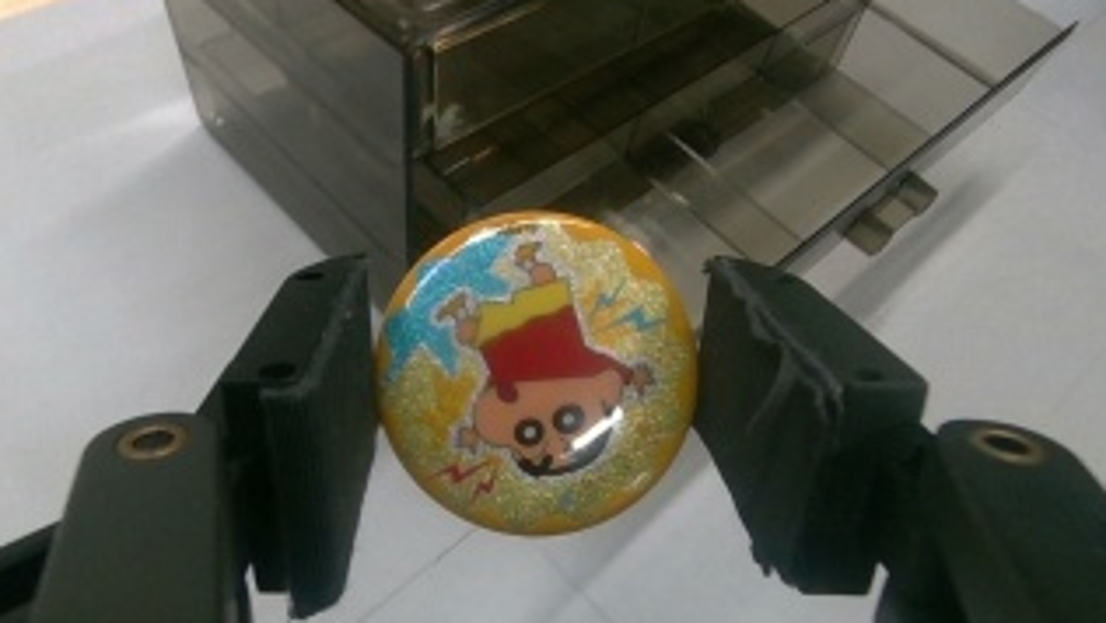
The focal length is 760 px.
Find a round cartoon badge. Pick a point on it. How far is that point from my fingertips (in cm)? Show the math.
Where the fingertips would meet: at (520, 356), depth ≈ 10.8 cm
Round cartoon badge: at (533, 344), depth ≈ 9.4 cm
Ahead = object depth - fingertip depth = 9.4 - 10.8 = -1.4 cm
Right of the fingertips ≈ 0.1 cm
Down from the fingertips ≈ -0.1 cm
Straight-line distance = √(ahead² + right² + down²) = √((-1.4)² + 0.1² + (-0.1)²) = 1.4 cm
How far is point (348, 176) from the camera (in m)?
0.208
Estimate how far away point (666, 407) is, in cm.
9.6
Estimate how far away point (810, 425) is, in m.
0.079
